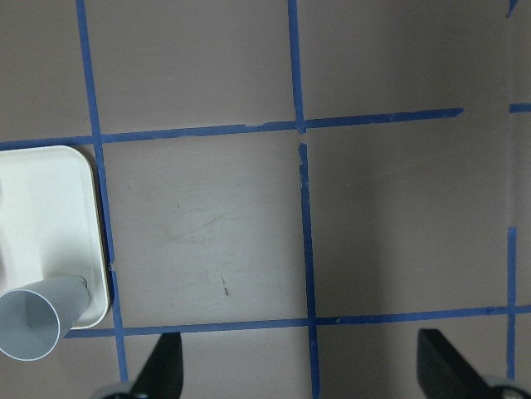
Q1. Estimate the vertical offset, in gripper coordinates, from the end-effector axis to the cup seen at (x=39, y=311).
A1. 103mm down

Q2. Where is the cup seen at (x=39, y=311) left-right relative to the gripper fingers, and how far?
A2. 281mm left

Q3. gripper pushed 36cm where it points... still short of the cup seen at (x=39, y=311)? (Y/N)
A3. N

